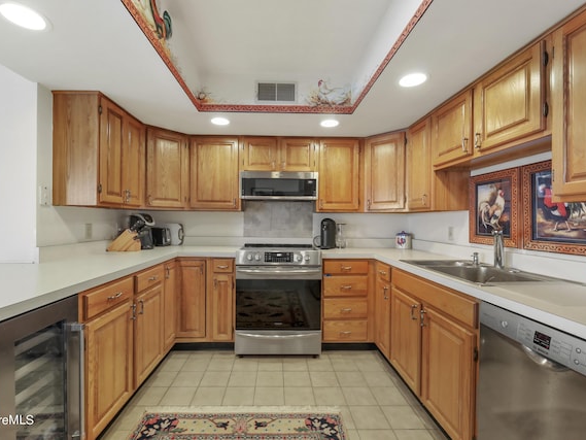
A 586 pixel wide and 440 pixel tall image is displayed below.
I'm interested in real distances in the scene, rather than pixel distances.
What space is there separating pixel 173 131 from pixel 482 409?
3.01m

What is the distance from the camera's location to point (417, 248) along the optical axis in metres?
2.92

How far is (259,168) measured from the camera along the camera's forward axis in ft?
9.33

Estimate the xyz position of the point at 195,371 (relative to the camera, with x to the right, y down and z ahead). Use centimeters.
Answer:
(-78, 120, 220)

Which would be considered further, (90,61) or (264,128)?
(264,128)

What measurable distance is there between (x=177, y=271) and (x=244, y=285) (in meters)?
0.61

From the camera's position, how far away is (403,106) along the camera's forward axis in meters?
2.15

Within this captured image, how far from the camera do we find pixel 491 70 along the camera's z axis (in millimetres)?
1604

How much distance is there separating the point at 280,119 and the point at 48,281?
1.91 metres

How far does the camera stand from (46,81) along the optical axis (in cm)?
174

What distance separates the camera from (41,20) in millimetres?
1203

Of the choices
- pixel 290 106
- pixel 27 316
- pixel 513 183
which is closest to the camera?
pixel 27 316

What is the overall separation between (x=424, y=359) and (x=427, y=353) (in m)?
0.05

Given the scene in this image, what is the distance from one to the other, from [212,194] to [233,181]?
0.80ft

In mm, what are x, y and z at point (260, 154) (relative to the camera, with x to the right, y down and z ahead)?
(-339, -669, 2847)

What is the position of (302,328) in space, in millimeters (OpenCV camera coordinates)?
(79, 960, 2491)

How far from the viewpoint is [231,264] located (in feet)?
8.26

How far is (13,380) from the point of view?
0.94m

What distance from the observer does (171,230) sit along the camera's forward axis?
9.88 ft

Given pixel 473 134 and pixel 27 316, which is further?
pixel 473 134

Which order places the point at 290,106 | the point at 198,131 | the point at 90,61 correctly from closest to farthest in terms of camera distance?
the point at 90,61 < the point at 290,106 < the point at 198,131

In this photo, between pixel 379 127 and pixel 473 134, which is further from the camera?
pixel 379 127

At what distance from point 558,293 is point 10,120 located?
10.2 ft
